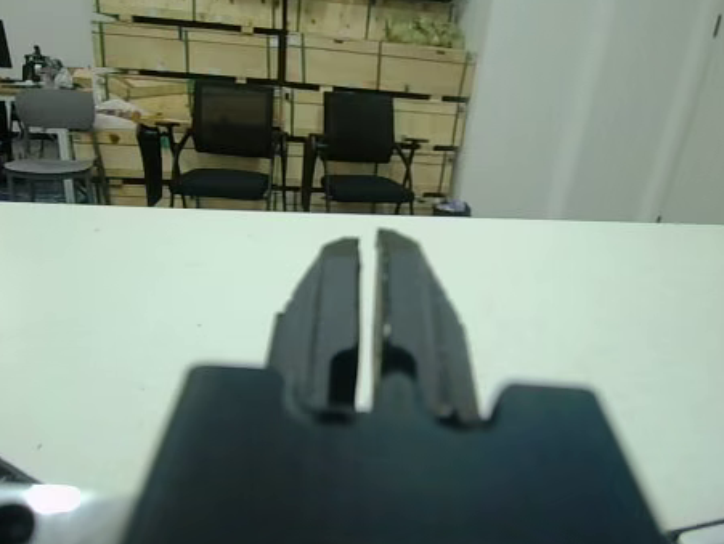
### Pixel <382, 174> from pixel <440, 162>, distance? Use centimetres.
roughly 33.0 centimetres

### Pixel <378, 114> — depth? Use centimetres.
roughly 235.7 centimetres

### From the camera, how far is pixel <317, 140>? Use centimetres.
roughly 230.4 centimetres

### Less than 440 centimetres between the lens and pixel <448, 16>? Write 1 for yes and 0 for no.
1

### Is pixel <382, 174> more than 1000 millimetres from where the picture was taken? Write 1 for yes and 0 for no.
1

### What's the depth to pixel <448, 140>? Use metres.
roughly 2.578 metres

